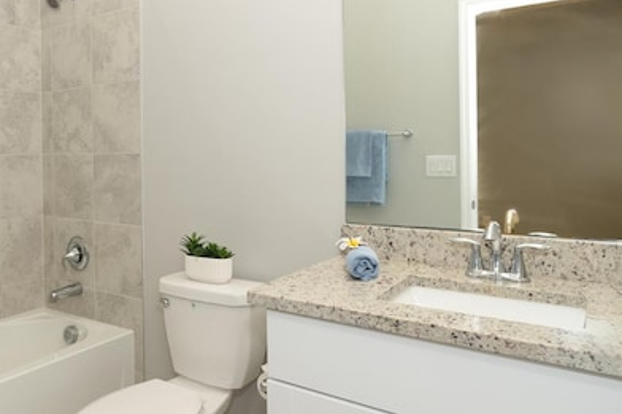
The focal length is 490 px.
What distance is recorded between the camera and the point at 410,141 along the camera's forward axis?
1552 mm

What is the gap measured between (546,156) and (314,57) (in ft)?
2.40

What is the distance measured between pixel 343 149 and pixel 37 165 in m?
1.61

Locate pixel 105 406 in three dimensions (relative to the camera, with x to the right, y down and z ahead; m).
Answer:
(-0.63, 0.61, 1.51)

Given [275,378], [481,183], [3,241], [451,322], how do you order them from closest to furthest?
[451,322], [275,378], [481,183], [3,241]

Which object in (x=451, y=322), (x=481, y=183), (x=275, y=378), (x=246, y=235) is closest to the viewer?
(x=451, y=322)

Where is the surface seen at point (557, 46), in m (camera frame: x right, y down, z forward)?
(0.63, -0.42, 1.34)

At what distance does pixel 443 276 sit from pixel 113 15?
1.69 metres

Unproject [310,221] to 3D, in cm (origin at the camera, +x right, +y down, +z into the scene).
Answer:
(-1, 4, 170)

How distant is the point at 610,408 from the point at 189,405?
109 cm

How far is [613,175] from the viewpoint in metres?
1.34

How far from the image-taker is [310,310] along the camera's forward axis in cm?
115

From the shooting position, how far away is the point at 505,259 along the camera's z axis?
1432 millimetres

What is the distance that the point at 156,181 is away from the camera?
1985 mm

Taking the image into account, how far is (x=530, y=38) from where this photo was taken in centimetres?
137

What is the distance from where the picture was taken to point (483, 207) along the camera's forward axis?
148cm

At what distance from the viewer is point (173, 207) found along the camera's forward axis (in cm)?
196

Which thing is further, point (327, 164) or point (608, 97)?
point (327, 164)

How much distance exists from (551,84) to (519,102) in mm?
84

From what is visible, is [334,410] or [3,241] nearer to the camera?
[334,410]

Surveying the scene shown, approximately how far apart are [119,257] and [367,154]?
3.95 feet

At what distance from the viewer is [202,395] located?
1685 mm

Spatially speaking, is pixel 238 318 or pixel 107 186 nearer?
pixel 238 318
